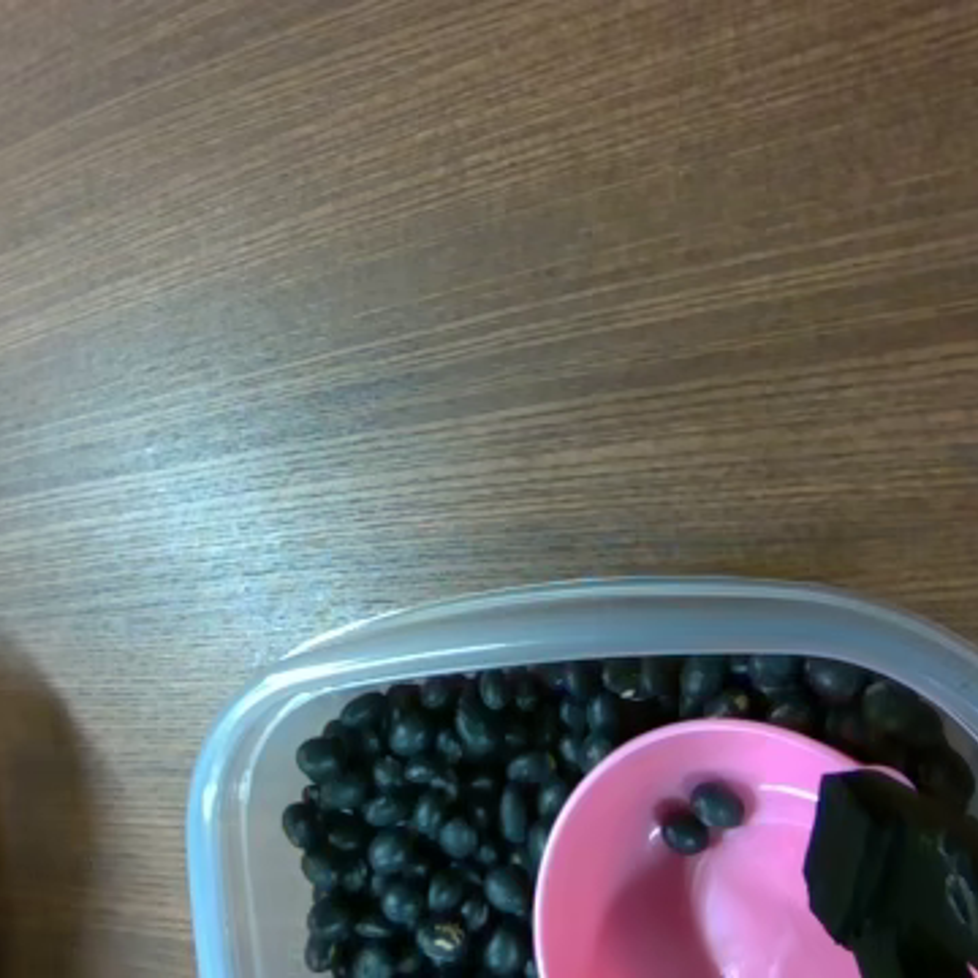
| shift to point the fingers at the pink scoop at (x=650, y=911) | Right by 4.8 centimeters and down by 8.0 centimeters. |
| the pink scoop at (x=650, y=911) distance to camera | 17.6 centimeters. |
